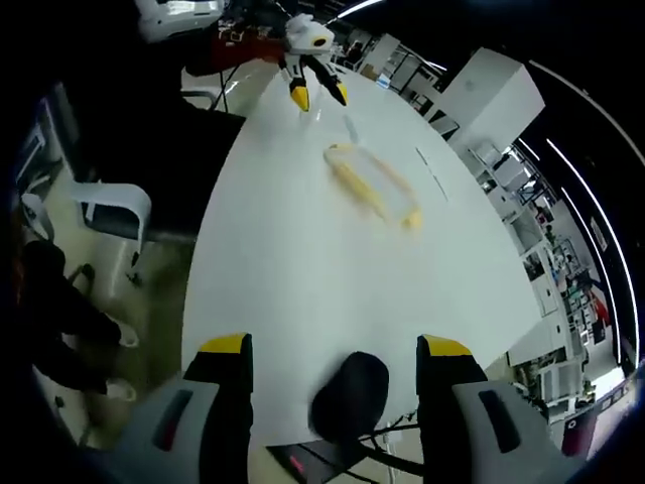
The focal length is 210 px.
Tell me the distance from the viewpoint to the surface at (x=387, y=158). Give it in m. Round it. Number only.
0.52

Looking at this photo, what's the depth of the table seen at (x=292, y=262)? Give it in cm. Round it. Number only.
24

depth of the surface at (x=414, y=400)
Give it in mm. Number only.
197

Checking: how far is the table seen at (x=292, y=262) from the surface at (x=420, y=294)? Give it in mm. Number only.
195

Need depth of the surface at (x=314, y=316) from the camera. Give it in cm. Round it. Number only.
21

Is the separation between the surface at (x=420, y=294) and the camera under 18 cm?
No

